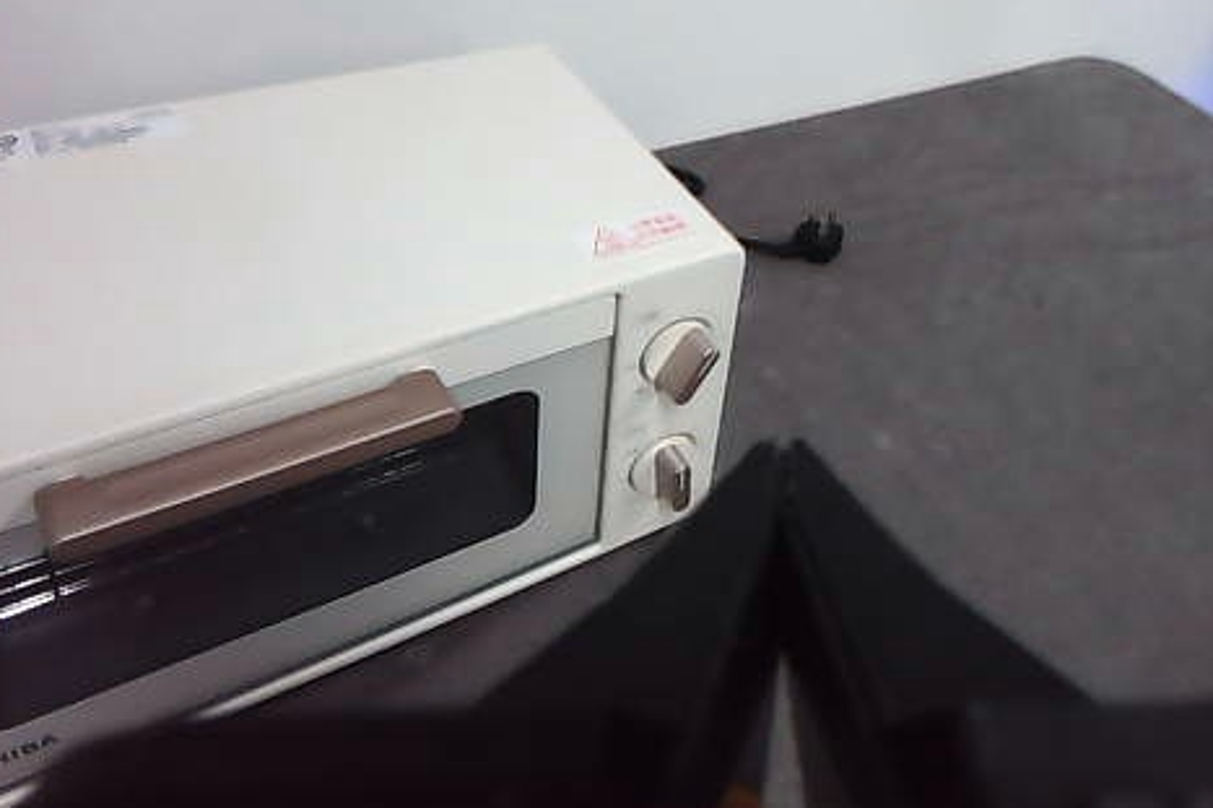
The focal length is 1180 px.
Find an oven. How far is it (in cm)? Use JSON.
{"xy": [315, 320], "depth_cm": 44.5}
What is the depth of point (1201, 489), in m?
0.726
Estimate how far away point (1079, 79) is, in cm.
116.7
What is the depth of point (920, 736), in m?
0.065
